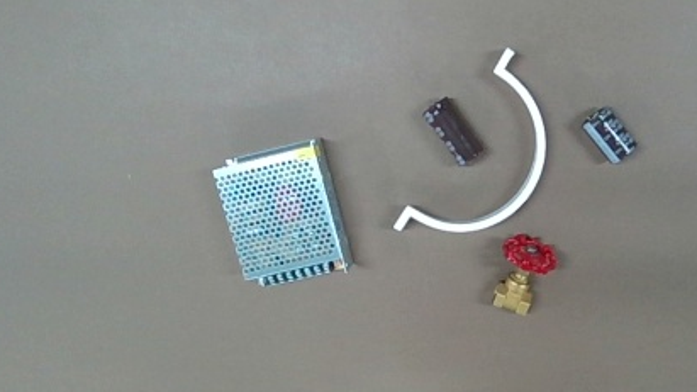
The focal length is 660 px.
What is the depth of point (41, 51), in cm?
63.9
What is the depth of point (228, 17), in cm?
62.5
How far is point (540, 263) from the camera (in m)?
0.61
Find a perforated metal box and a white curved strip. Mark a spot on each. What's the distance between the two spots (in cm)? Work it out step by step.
Perforated metal box: at (278, 197), depth ≈ 61.5 cm
White curved strip: at (501, 70), depth ≈ 59.8 cm
Offset across the image ≈ 23.6 cm
Depth offset = 61.5 - 59.8 = 1.7 cm
Distance = √(offset across the image² + depth offset²) = √(23.6² + 1.7²) = 23.7 cm
